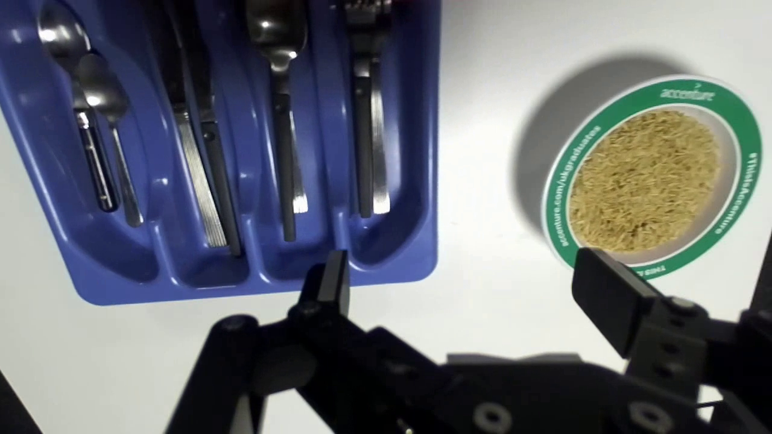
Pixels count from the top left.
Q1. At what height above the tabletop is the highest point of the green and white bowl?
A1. 0.050 m

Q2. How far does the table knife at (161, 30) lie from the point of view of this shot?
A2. 0.288 m

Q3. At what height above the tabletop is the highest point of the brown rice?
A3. 0.041 m

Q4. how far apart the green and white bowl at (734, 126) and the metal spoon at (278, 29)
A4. 0.330 m

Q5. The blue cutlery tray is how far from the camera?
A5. 0.323 m

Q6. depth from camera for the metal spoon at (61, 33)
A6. 0.284 m

